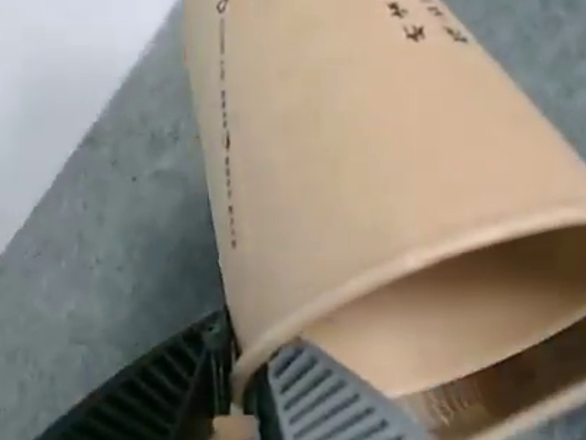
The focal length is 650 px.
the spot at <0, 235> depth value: 49 cm
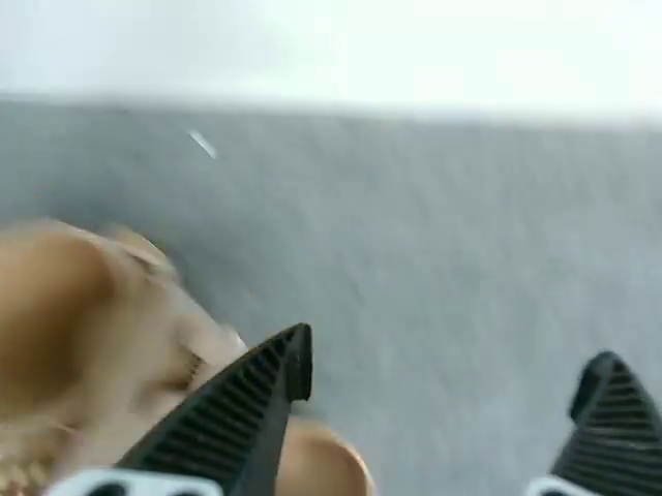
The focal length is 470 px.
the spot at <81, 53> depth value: 39 cm
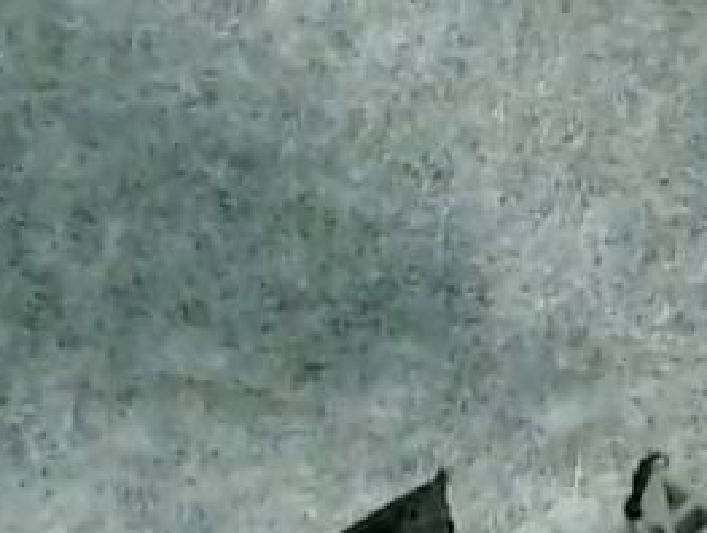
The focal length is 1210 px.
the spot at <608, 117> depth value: 15 cm
